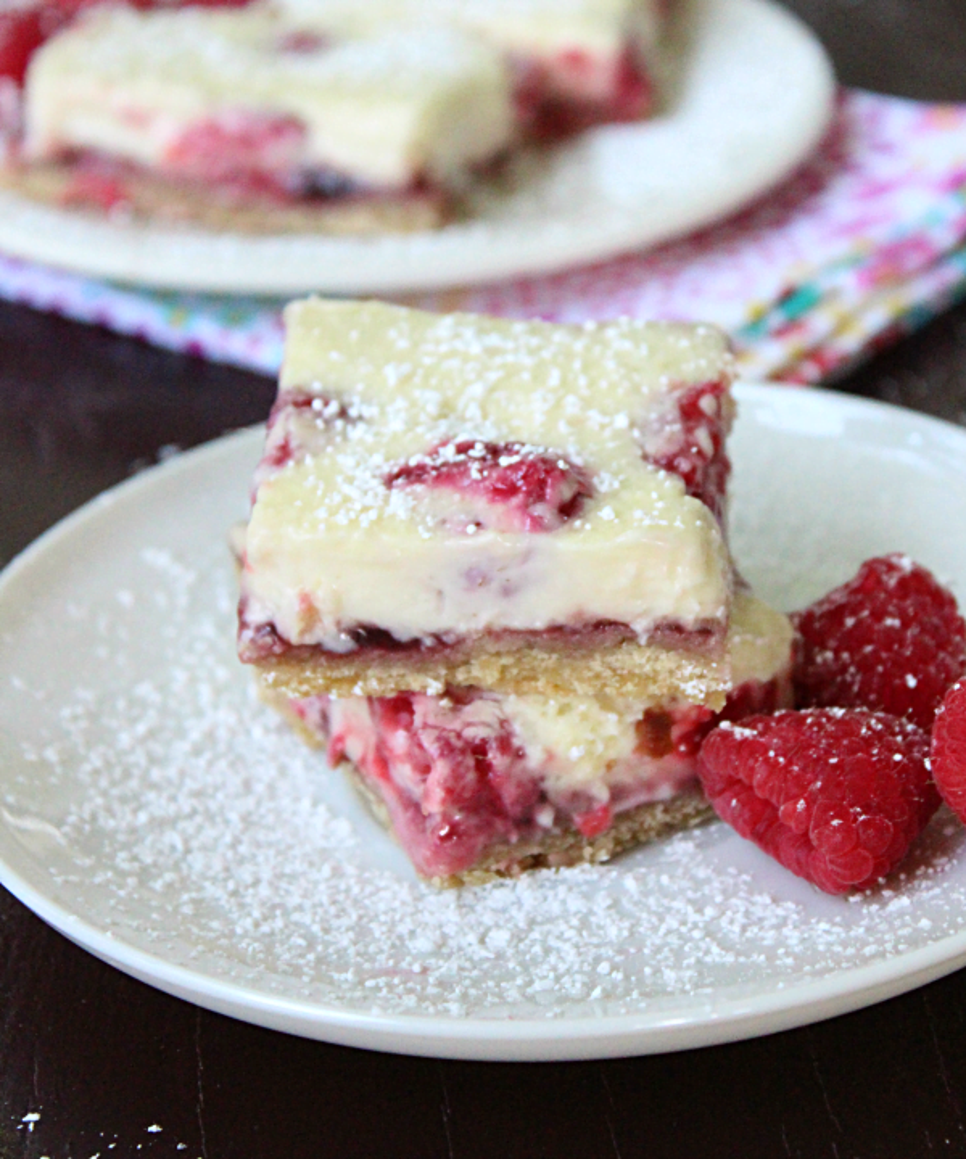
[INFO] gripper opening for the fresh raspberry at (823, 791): 2 cm.
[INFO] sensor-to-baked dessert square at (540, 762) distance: 27 cm.
